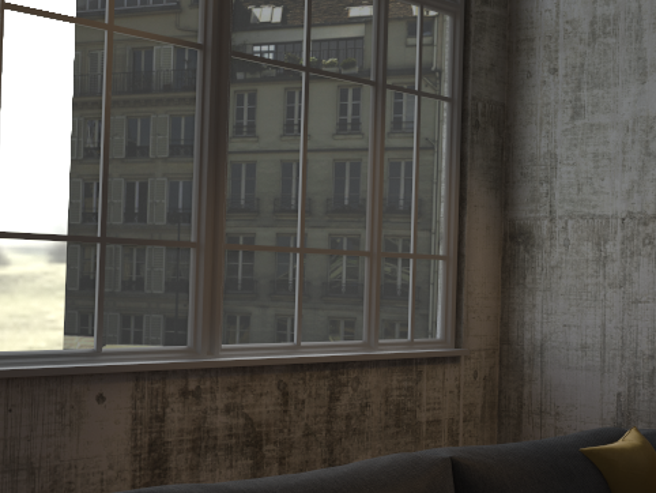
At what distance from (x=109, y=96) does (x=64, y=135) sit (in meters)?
0.32

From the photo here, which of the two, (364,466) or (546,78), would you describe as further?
(546,78)

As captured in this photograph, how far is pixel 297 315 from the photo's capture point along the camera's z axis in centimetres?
689

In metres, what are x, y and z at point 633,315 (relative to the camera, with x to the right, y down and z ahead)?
(1.92, 0.43, 7.48)

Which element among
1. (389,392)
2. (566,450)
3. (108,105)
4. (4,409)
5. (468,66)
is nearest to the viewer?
(566,450)

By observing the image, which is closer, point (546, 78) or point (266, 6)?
point (266, 6)

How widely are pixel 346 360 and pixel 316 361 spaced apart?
0.24 metres

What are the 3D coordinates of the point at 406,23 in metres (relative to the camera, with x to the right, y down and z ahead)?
(0.49, -1.40, 7.57)

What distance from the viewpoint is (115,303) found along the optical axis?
19.7ft

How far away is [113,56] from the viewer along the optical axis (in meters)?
5.98

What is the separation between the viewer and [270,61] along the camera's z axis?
6.72 metres

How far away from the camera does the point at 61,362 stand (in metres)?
5.74

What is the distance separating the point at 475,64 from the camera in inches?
314

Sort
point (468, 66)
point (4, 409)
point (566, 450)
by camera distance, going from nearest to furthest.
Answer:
1. point (566, 450)
2. point (4, 409)
3. point (468, 66)

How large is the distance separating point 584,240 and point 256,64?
8.25ft

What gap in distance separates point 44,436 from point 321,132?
2.44 m

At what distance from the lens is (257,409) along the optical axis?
6.59 metres

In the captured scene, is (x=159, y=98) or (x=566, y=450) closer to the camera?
(x=566, y=450)

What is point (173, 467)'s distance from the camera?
617 cm

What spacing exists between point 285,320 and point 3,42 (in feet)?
7.28

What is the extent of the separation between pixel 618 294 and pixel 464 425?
1.33 meters

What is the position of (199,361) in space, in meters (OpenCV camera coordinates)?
(-0.65, 0.58, 6.18)

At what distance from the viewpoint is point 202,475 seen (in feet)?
20.7
